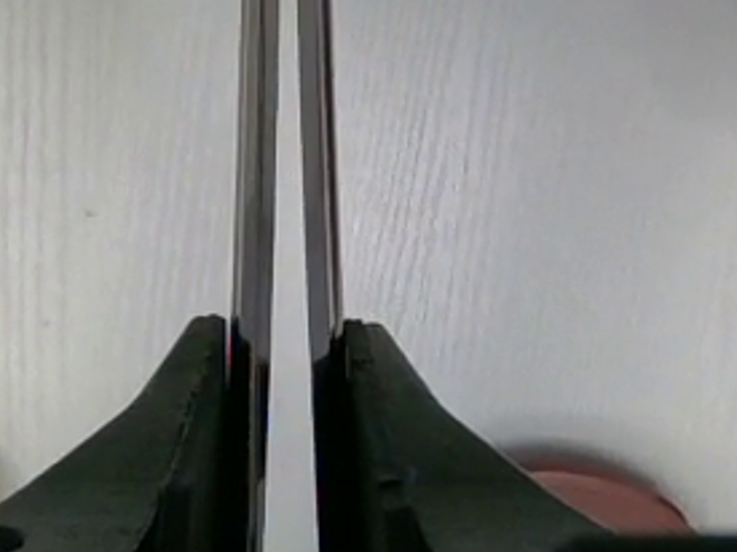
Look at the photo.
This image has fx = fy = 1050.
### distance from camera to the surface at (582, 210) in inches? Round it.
14

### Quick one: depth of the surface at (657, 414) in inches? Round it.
15

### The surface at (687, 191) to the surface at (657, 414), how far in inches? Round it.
3

